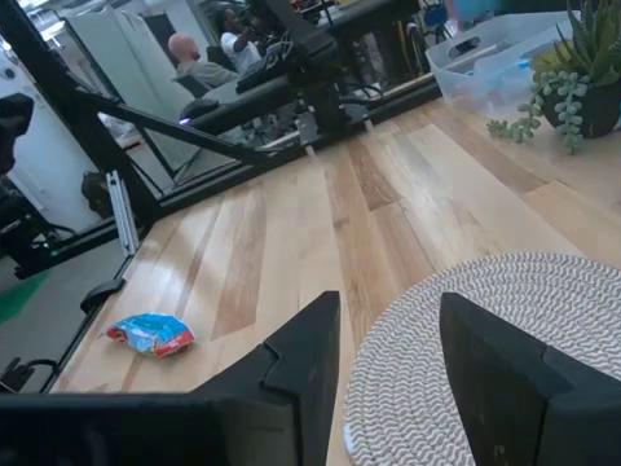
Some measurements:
Query: Which one's nearer, the point at (558, 91) or the point at (199, 163)?
Result: Of the point at (558, 91) and the point at (199, 163), the shallower in depth is the point at (558, 91).
Query: Which one's nearer, the point at (305, 167) or the point at (293, 376)?
Result: Of the point at (305, 167) and the point at (293, 376), the shallower in depth is the point at (293, 376).
Query: Which one's nearer, the point at (342, 234) or the point at (31, 234)?
Result: Of the point at (342, 234) and the point at (31, 234), the shallower in depth is the point at (342, 234).
